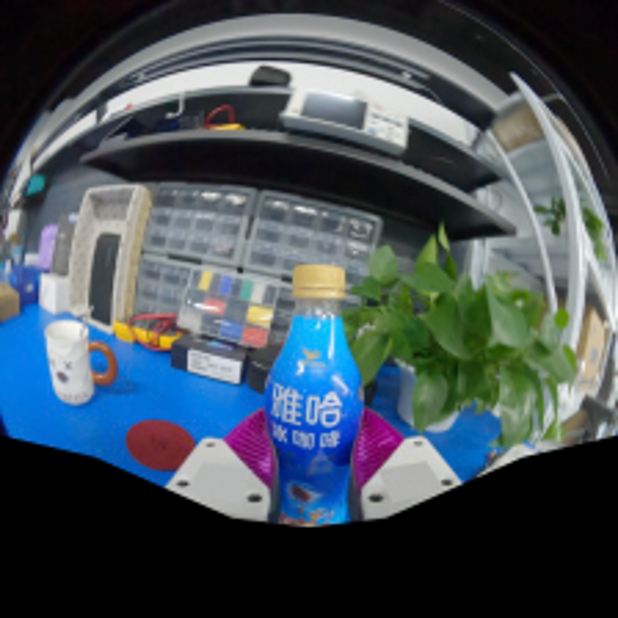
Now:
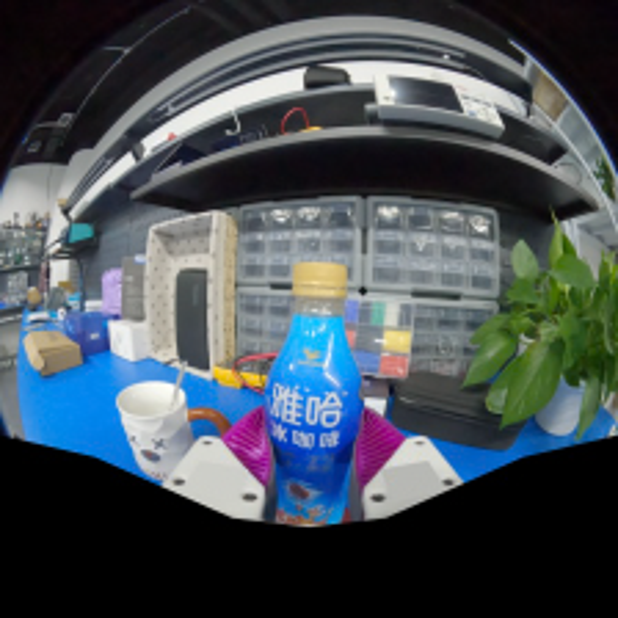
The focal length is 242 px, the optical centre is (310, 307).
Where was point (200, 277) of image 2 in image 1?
[114, 241]
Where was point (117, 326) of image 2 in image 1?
[46, 280]
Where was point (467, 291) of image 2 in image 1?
hidden
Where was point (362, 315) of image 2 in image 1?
[234, 290]
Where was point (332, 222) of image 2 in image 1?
[227, 207]
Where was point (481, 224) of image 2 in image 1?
[362, 228]
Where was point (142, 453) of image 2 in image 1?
[56, 375]
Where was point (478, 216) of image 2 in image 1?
[360, 220]
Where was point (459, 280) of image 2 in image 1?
hidden
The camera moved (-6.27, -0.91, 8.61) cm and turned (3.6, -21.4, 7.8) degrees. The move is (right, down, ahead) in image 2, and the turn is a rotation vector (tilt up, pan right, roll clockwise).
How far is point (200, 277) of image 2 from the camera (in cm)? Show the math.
In image 1: (114, 241)
Lens distortion: too large to triangulate
Depth ≈ 45.3 cm
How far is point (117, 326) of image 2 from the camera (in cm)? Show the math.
In image 1: (46, 280)
Lens distortion: too large to triangulate
Depth ≈ 50.7 cm
